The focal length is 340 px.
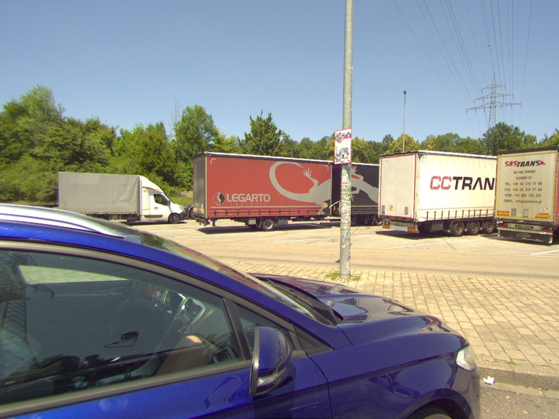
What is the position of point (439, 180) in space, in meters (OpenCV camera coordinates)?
(7.73, -1.35, 16.20)

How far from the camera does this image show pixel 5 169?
36427 millimetres

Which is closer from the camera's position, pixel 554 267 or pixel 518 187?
pixel 554 267

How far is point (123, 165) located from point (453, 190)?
34.1m

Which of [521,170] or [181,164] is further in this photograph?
[181,164]

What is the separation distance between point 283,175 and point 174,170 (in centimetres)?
2468

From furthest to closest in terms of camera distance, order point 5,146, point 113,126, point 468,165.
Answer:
point 113,126, point 5,146, point 468,165

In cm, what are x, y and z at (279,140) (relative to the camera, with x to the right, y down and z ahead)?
(10, -880, 4602)

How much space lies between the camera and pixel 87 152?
38897 millimetres

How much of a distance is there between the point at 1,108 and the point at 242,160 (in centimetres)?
4252

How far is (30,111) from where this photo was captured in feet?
135

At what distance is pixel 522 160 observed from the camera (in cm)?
1464

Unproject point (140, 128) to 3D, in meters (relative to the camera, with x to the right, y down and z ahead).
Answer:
(-18.14, -10.16, 46.28)

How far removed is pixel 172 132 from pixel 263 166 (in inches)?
1351

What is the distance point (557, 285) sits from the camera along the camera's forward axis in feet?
19.0

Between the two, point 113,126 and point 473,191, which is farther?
point 113,126

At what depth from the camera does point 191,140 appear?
4194 centimetres

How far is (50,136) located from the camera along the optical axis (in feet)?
122

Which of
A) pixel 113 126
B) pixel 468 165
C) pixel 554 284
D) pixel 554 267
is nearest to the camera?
pixel 554 284

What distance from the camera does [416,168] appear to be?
15.5 metres

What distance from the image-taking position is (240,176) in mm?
18350

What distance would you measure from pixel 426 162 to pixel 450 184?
203 cm

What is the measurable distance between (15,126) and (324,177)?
43.1 meters
